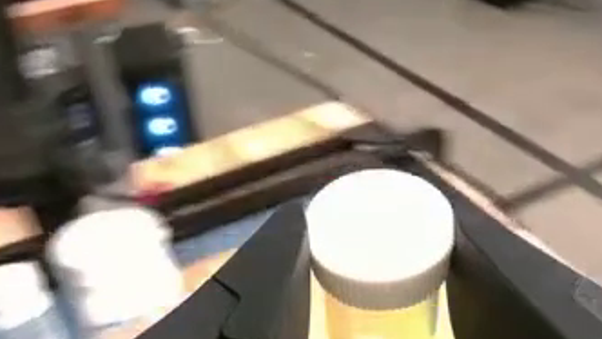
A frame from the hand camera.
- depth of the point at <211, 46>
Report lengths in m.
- 3.363 metres
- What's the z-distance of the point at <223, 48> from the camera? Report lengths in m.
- 3.316 metres
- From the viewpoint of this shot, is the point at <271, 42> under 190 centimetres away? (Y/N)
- N
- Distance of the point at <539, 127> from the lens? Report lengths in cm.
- 225.6 centimetres
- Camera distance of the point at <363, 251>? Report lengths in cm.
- 9.5 centimetres
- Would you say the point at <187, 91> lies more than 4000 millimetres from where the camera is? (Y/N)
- N
